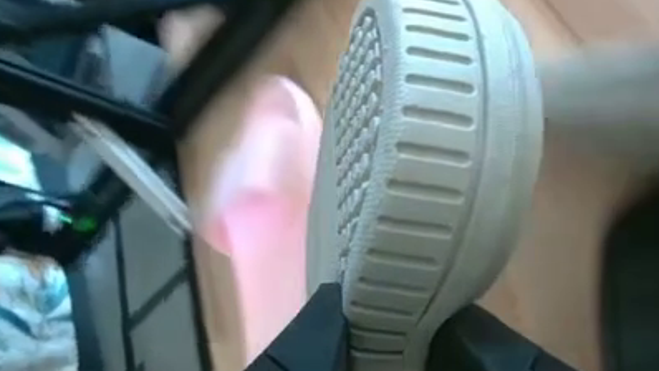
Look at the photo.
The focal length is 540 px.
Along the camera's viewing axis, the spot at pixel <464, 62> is 8.0 cm out.
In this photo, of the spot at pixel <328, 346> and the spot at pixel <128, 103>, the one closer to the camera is the spot at pixel <328, 346>.
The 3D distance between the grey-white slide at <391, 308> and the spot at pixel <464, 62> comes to 3.9 cm.
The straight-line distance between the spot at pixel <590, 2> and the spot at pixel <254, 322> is 29.4 cm.
